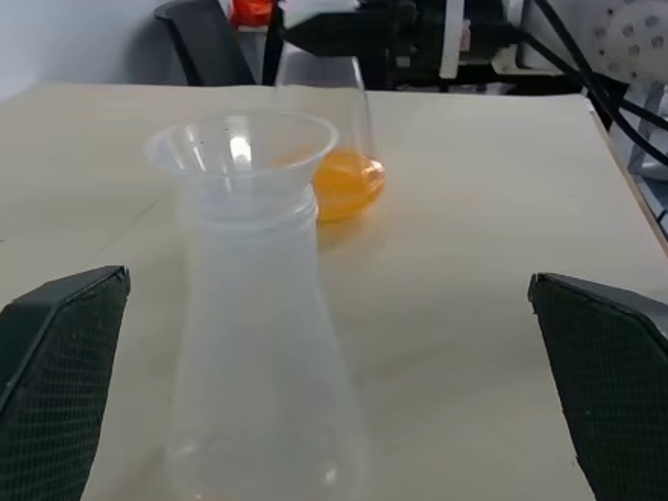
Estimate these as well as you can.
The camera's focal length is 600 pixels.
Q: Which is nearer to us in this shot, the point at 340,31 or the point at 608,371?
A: the point at 608,371
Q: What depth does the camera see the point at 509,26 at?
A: 351 mm
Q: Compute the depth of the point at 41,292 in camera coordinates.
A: 78 mm
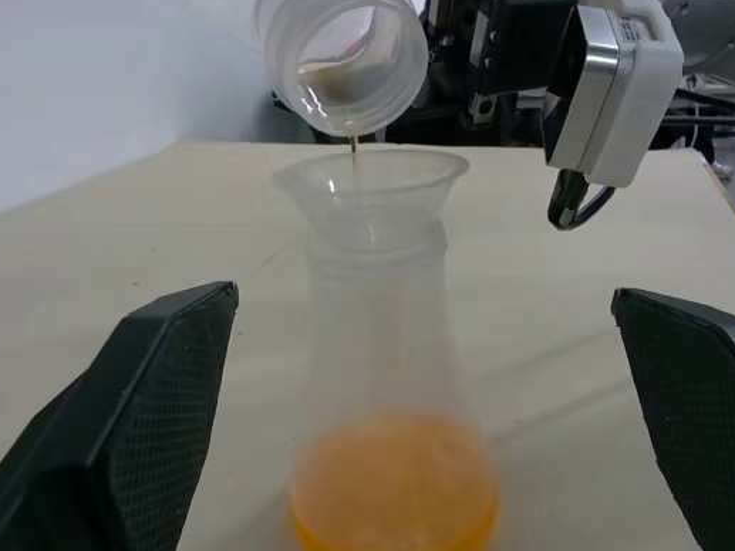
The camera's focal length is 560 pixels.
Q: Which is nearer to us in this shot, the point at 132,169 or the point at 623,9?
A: the point at 623,9
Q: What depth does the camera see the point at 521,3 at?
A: 173 mm
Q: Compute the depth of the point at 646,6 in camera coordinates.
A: 160 mm
